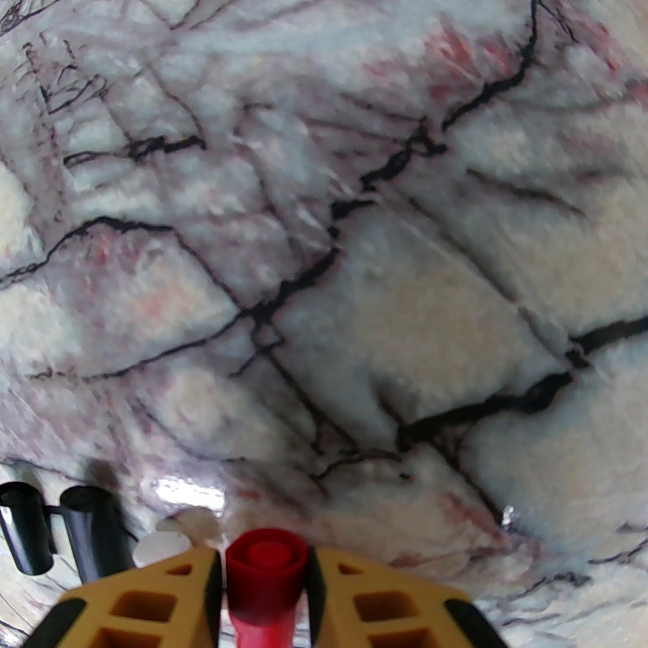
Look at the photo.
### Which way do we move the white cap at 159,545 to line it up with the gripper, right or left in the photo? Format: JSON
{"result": "right"}

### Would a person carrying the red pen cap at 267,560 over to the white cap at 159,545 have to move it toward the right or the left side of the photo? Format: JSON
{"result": "left"}

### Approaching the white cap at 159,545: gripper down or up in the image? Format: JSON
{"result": "down"}

